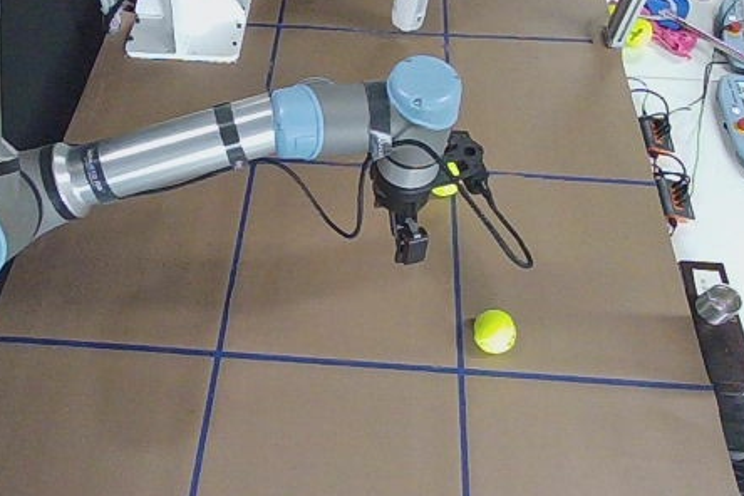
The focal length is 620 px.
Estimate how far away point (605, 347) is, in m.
1.031
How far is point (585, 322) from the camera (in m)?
1.057
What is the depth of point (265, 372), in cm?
100.3
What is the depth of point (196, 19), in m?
1.416
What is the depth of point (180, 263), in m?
1.117
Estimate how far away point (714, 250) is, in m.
1.251
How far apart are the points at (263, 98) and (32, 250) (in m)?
0.638
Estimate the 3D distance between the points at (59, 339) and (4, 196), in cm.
50.5
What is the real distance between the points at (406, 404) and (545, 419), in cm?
21.5
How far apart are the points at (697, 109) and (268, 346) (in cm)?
114.9
